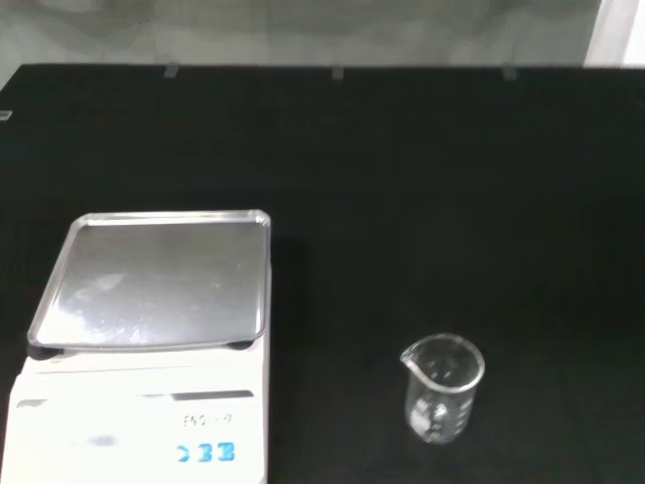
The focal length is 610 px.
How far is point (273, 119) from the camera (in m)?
0.854
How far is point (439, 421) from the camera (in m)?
0.472
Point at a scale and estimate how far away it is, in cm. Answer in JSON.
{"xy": [142, 385], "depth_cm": 46.8}
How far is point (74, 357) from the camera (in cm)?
47.9
